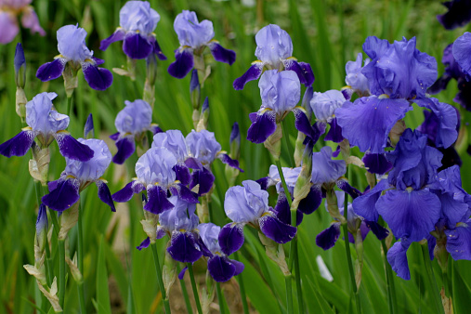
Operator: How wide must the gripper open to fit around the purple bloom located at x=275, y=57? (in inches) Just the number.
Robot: 2.9
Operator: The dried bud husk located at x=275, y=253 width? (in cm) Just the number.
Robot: 2.1
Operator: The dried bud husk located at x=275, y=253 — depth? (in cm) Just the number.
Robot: 98.1
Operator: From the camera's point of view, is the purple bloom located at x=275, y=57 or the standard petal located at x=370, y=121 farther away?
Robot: purple bloom
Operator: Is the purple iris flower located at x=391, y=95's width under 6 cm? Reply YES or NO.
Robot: NO
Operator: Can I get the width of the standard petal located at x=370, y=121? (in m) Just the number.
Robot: 0.079
